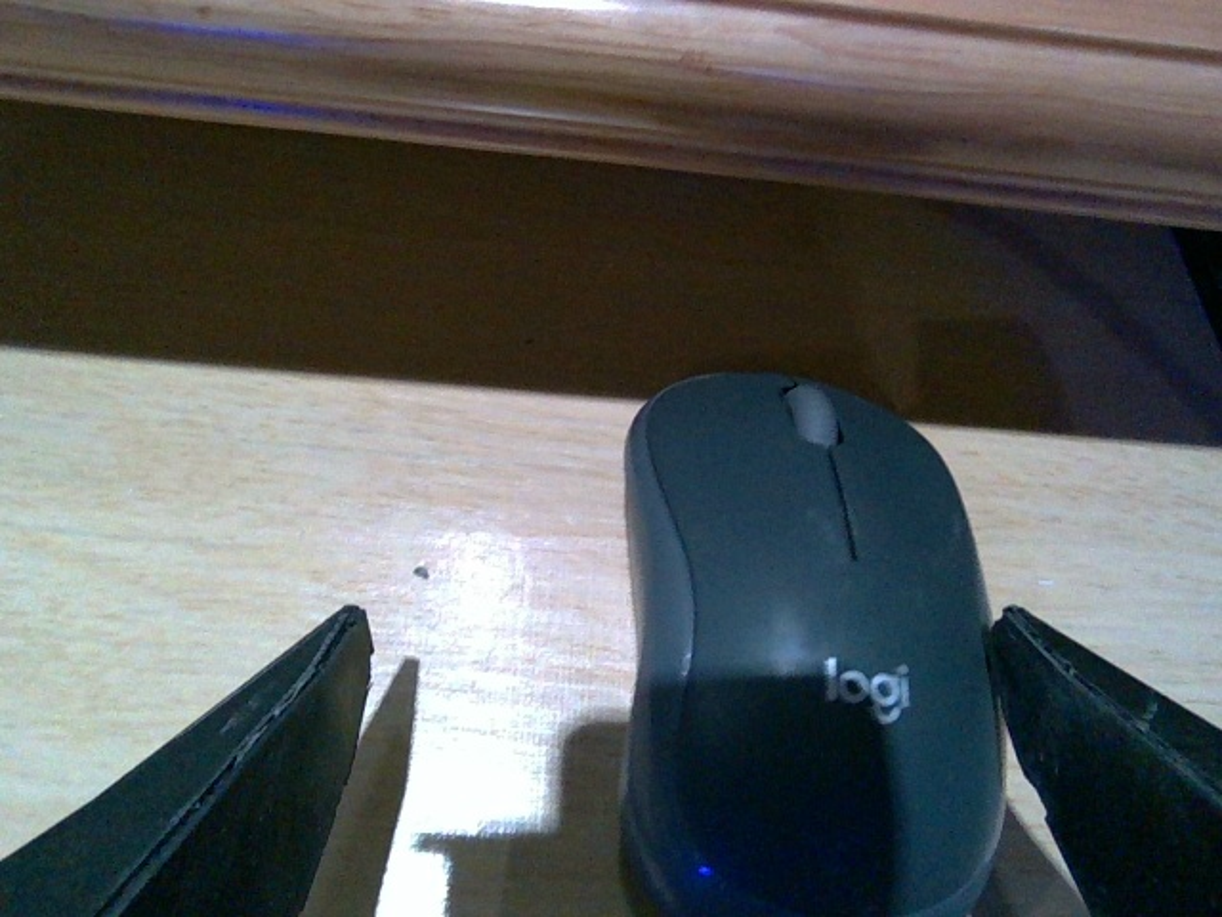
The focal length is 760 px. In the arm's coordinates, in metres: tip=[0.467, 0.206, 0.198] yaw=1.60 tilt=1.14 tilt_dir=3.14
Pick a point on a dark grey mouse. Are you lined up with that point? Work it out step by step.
Dark grey mouse: at (810, 631)
Where the gripper would land if lowered vertically: (668, 646)
Offset right in the image: about 0.019 m
Offset up in the image: about 0.001 m
Image right, in the arm's axes = (cos(yaw), sin(yaw)) = (cos(1.60), sin(1.60)) = (-0.029, 1.000)
Image up, in the arm's axes = (-sin(yaw), cos(yaw)) = (-1.000, -0.029)
Move = offset right * image right + offset up * image up = 0.019 * (-0.029, 1.000) + 0.001 * (-1.000, -0.029) = (-0.002, 0.019) m
Goal = tip + move = (0.467, 0.206) + (-0.002, 0.019) = (0.465, 0.225) m
Length of the move = sqrt((-0.002)^2 + 0.019^2) = 0.019 m
Lined up (within 0.02 m)? 0.019 < 0.02, so yes
